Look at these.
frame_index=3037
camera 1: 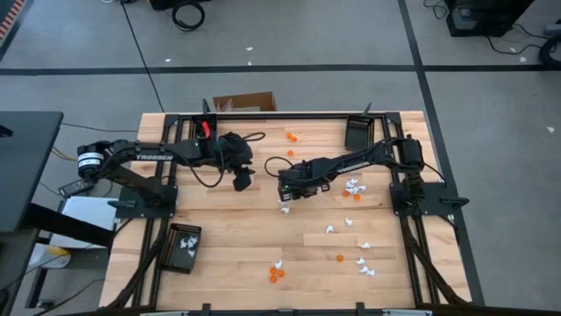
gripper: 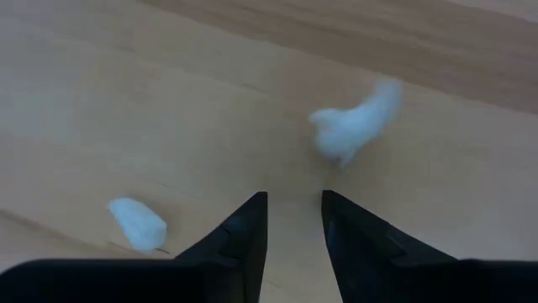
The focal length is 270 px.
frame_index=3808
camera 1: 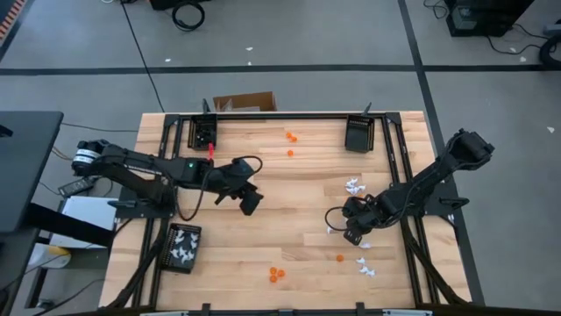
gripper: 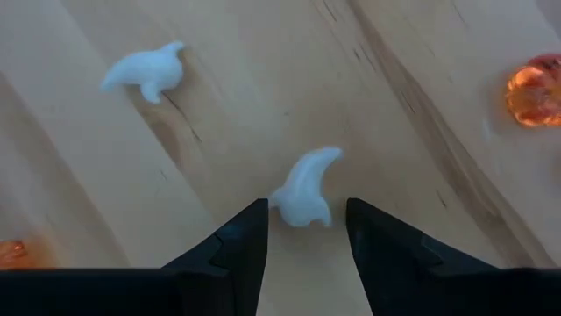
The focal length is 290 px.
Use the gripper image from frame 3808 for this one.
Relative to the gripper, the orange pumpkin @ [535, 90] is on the right.
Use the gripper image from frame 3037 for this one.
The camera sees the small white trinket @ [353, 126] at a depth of 100 millimeters.
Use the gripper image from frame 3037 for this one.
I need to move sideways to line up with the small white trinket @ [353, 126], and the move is 20 millimeters right.
